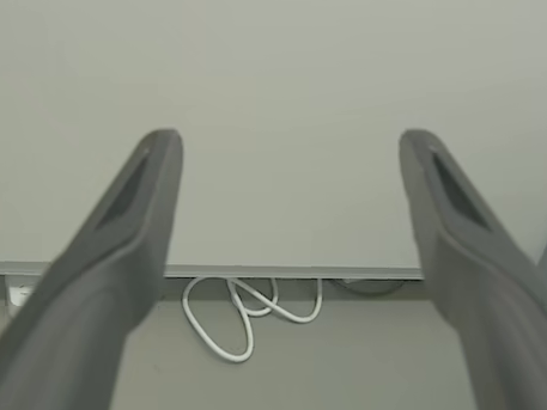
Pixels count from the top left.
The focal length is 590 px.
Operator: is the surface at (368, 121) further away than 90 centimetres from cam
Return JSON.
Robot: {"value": false}
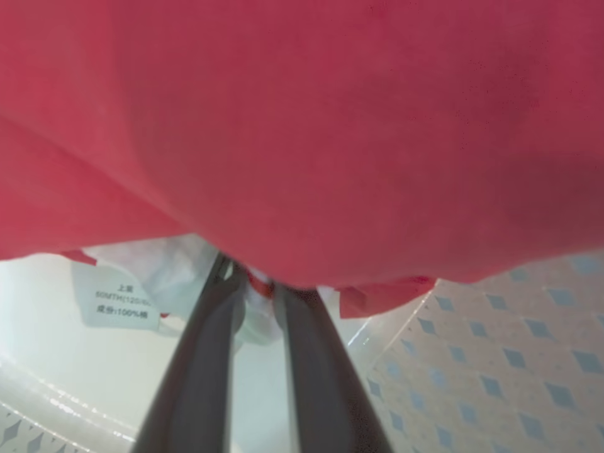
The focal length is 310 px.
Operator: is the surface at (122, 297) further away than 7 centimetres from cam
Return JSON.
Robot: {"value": true}
